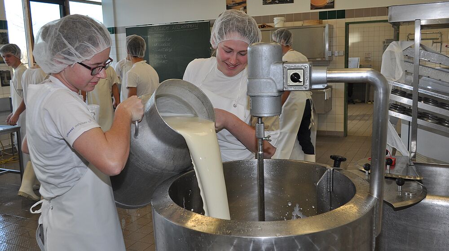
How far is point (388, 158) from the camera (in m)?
2.02
